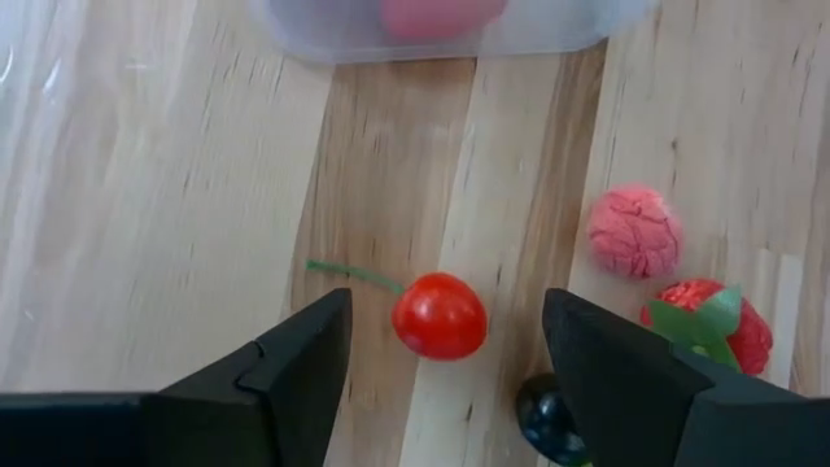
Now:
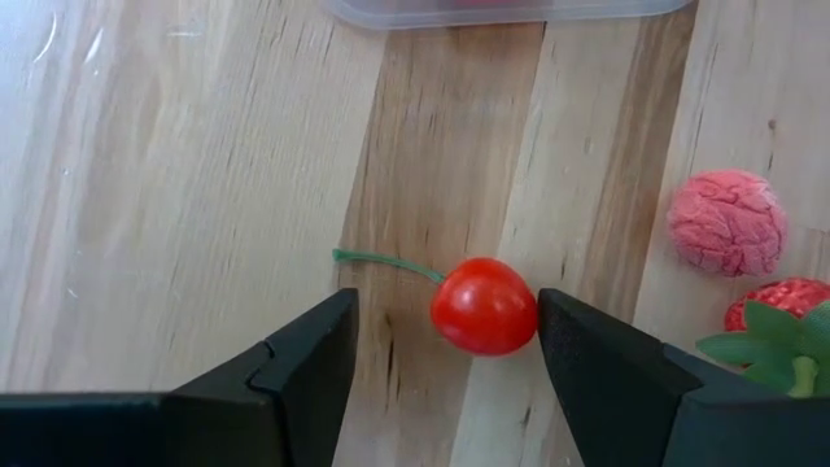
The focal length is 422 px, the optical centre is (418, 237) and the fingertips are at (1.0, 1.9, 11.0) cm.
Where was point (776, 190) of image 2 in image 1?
[672, 202]
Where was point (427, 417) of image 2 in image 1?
[378, 415]
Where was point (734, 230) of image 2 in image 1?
[638, 238]
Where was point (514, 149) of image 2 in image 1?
[451, 170]
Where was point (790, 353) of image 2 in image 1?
[688, 342]
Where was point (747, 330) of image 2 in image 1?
[654, 324]
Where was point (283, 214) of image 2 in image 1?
[239, 231]
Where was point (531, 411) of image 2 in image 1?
[472, 410]
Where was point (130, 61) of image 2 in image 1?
[86, 92]
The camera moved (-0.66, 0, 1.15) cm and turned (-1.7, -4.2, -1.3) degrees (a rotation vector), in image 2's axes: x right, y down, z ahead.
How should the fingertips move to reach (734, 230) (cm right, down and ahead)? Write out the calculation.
In image 1: (638, 238)
Lens distortion: small
Corrected for the turn = (638, 238) rotated by (1.7, 4.2, 1.3) degrees = (679, 231)
Parallax in x = 679 − 734 = -55 px
Pixels from centre = 679 − 418 = 261 px
Depth = (focal length × move right − pixels from centre × move ahead) / parallax = (422 × (-0.66) − 261 × 1.15) / (-55) = (-278.52 − 300.15) / (-55) = -578.67 / (-55) = 10.5 cm
Right of the camera = (x − centre x) × depth / focal length = (734 − 418) × 10.5 / 422 = 7.9 cm
Down from the camera = (y − centre y) × depth / focal length = (230 − 237) × 10.5 / 422 = -0.2 cm
Offset = (right, down, depth) − fingertips = (7.9, -0.2, 10.5) − (1.0, 1.9, 11.0) = (6.9, -2.1, -0.5) cm
Between the fingers? no
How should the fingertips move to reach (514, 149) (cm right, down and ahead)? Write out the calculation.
In image 1: (451, 170)
Lens distortion: small
Corrected for the turn = (451, 170) rotated by (1.7, 4.2, 1.3) degrees = (484, 158)
Parallax in x = 484 − 514 = -30 px
Pixels from centre = 484 − 418 = 66 px
Depth = (focal length × move right − pixels from centre × move ahead) / parallax = (422 × (-0.66) − 66 × 1.15) / (-30) = (-278.52 − 75.9) / (-30) = -354.42 / (-30) = 11.8 cm
Right of the camera = (x − centre x) × depth / focal length = (514 − 418) × 11.8 / 422 = 2.7 cm
Down from the camera = (y − centre y) × depth / focal length = (149 − 237) × 11.8 / 422 = -2.5 cm
Offset = (right, down, depth) − fingertips = (2.7, -2.5, 11.8) − (1.0, 1.9, 11.0) = (1.7, -4.4, 0.8) cm
Between the fingers? no
